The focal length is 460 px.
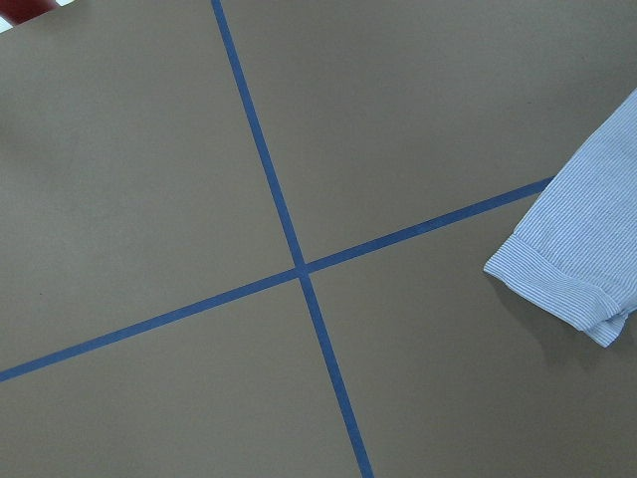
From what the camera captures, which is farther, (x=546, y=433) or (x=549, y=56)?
(x=549, y=56)

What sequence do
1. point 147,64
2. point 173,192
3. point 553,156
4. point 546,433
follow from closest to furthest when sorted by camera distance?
point 546,433 < point 553,156 < point 173,192 < point 147,64

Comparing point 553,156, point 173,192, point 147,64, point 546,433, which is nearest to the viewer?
point 546,433

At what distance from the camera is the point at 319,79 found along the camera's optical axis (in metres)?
0.474

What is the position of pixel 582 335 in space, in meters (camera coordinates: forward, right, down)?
(0.392, 0.224, 0.079)

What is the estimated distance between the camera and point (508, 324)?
1.321ft

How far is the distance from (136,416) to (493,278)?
1.156ft

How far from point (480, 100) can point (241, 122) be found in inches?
9.35

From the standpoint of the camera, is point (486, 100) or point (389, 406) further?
point (486, 100)

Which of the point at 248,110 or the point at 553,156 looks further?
the point at 248,110

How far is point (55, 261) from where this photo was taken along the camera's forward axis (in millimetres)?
477

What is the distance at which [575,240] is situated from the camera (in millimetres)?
404

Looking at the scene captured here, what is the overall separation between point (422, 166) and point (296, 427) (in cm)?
26.7

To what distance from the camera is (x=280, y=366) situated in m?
0.424

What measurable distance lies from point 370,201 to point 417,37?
0.178 meters

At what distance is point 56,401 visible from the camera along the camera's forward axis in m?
0.449

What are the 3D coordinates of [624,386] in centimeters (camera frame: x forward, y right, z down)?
(38.0, 25.2, 12.0)

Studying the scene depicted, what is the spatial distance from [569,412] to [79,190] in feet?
1.681

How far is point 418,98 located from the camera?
0.455m

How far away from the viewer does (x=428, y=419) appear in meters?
0.397

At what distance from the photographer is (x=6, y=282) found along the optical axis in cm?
48.1

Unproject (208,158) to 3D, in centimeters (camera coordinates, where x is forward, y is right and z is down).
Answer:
(47.4, -11.3, -8.5)

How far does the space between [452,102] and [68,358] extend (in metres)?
0.452
